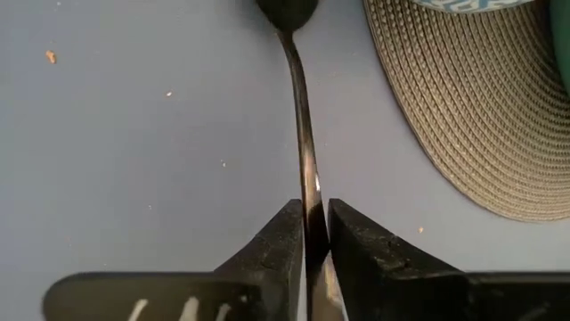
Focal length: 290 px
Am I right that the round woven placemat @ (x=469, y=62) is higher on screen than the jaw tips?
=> Yes.
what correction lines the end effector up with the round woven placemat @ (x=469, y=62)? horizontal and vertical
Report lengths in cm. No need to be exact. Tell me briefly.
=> 9 cm right and 5 cm up should do it.
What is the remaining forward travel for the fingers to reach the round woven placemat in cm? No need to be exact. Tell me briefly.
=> The round woven placemat: 7 cm.
